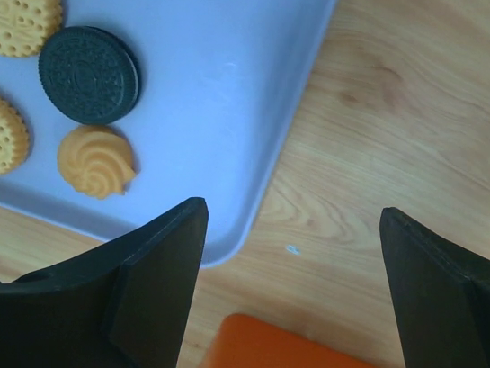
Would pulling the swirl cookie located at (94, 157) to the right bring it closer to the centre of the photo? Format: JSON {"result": "yes"}
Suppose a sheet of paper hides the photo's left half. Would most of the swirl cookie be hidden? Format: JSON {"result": "yes"}
